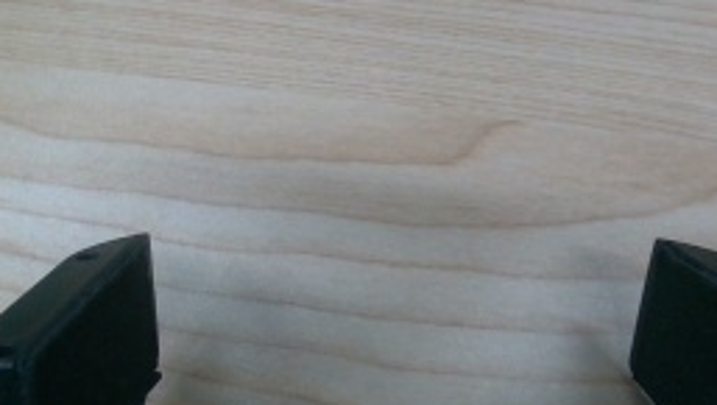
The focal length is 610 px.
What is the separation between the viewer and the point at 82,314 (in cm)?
6.8

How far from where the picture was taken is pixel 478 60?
140 millimetres

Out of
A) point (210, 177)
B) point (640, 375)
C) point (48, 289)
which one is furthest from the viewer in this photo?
point (210, 177)

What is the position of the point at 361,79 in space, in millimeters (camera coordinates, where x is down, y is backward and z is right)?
(-27, -137, 0)

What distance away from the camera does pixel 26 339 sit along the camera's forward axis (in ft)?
0.20

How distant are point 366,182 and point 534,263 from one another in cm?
3.6

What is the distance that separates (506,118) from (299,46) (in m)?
0.05

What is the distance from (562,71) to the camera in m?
0.14

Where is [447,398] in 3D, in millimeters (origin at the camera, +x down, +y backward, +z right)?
(33, -101, 15)

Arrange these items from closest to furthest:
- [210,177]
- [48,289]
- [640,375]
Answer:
[48,289] → [640,375] → [210,177]

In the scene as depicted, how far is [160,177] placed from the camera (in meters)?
0.12

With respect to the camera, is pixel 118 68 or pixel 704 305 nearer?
pixel 704 305

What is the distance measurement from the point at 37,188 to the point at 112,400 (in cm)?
6.7

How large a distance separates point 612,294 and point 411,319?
3.7cm

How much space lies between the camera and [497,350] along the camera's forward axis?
0.10m

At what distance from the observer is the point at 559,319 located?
0.355 ft

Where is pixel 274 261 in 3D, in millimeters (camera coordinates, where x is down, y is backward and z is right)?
(11, -114, -16)

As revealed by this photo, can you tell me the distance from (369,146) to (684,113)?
0.07 m

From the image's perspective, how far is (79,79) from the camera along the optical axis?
0.454 feet

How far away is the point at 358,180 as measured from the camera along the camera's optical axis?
124mm

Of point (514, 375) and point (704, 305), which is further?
point (514, 375)

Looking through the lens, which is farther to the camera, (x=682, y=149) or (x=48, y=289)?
(x=682, y=149)

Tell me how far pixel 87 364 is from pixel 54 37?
0.346 ft
